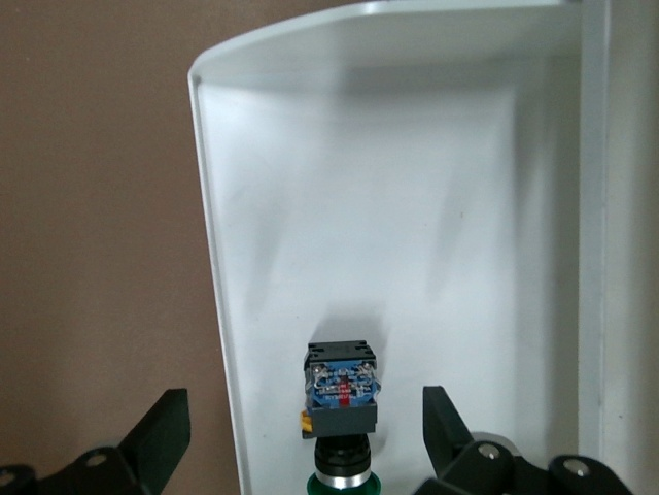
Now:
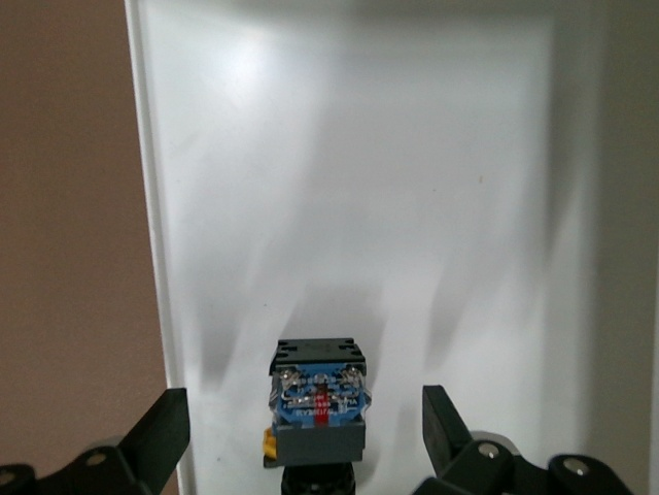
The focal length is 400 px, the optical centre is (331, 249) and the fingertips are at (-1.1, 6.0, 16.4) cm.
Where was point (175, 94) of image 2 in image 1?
[227, 160]
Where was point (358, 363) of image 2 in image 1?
[370, 360]
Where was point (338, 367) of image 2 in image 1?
[355, 363]
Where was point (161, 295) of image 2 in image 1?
[220, 313]
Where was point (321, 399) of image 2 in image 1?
[343, 387]
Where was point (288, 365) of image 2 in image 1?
[319, 363]
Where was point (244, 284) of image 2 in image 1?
[281, 301]
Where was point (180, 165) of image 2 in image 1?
[231, 213]
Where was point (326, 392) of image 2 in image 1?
[347, 382]
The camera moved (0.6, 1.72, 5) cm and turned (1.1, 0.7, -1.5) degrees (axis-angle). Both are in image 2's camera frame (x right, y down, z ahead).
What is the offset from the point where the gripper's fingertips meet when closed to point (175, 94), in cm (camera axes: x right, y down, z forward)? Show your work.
In image 1: (227, 160)
Lens distortion: small
Corrected for the turn = (227, 160) rotated by (-1.1, -0.7, 1.5) degrees = (224, 165)
Disparity in y = 165 - 94 = 71 px
Pixels from centre = 165 - 249 = -84 px
Depth = (focal length * move down - pixels from centre * move ahead) / disparity = (400 * 1.72 - (-84) * 5) / 71 = (688 - (-420)) / 71 = 1108 / 71 = 15.6 cm
Right of the camera = (x - centre x) * depth / focal length = (175 - 331) * 15.6 / 400 = -6.1 cm
Down from the camera = (y - centre y) * depth / focal length = (94 - 249) * 15.6 / 400 = -6.0 cm
From the fingertips = (right, down, depth) - fingertips = (-6.1, -6.0, 15.6) - (-1.1, 6.0, 16.4) = (-5.0, -12.0, -0.8) cm
Between the fingers? no
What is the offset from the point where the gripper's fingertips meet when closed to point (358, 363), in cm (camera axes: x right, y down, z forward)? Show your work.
In image 1: (370, 360)
Lens distortion: small
Corrected for the turn = (370, 360) rotated by (-1.1, -0.7, 1.5) degrees = (362, 369)
Disparity in y = 369 - 363 = 6 px, too small to triangulate
Depth by eye: about 15.1 cm
Right of the camera = (x - centre x) * depth / focal length = (358 - 331) * 15.1 / 400 = 1.0 cm
Down from the camera = (y - centre y) * depth / focal length = (363 - 249) * 15.1 / 400 = 4.3 cm
From the fingertips = (right, down, depth) - fingertips = (1.0, 4.3, 15.1) - (-1.1, 6.0, 16.4) = (2.1, -1.7, -1.3) cm
Between the fingers? maybe
